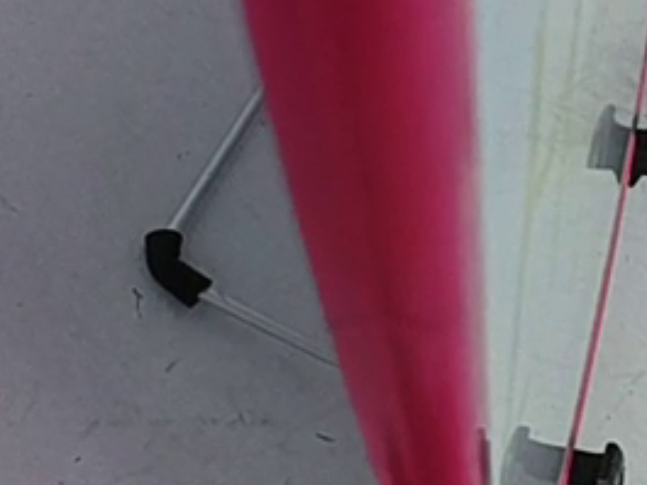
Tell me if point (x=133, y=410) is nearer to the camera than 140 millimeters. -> Nope.
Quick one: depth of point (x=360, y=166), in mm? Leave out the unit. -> 44
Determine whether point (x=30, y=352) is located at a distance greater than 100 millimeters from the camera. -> Yep.
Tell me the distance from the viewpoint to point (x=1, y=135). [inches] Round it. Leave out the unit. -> 10
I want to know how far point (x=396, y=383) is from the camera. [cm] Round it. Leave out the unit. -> 5
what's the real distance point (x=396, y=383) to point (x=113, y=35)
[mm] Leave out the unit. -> 267
